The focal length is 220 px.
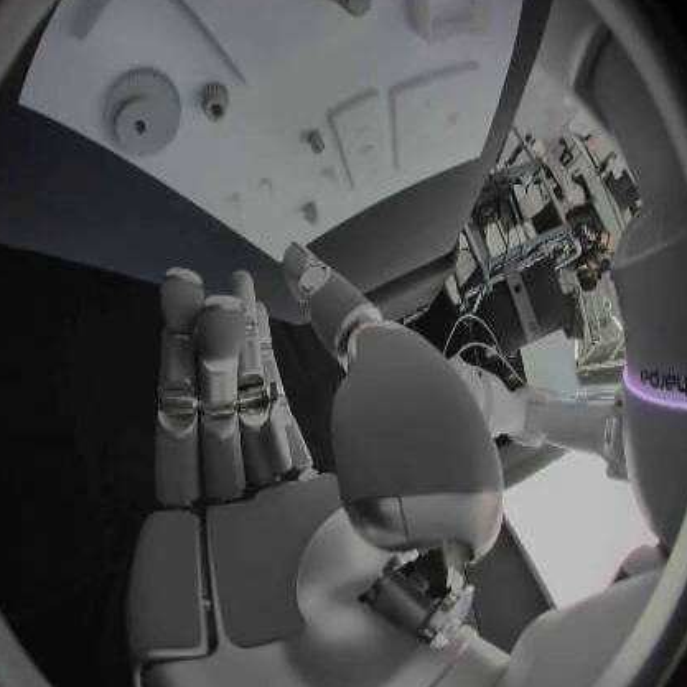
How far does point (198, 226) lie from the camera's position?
0.722 feet

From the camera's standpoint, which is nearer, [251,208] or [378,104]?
[378,104]

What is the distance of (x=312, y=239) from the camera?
1.185 ft

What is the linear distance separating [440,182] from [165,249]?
43.3cm

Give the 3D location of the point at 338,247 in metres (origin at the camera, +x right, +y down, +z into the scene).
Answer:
(-0.008, -0.152, 0.425)

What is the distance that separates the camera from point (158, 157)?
0.402 feet

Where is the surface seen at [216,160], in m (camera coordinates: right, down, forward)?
(-0.116, -0.141, 0.161)

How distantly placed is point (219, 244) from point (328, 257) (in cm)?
22.7

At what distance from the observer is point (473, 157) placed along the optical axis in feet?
0.94

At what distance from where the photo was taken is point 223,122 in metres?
0.13

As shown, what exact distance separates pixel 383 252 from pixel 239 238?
34.9 centimetres

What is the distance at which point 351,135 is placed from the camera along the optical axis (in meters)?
0.20

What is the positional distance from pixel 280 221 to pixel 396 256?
1.229 feet

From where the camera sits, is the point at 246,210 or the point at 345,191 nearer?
the point at 246,210

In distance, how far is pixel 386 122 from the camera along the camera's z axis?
0.641ft

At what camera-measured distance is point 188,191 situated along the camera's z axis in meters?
0.17

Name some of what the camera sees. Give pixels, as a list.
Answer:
- gear [139, 111]

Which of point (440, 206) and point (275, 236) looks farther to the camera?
point (440, 206)
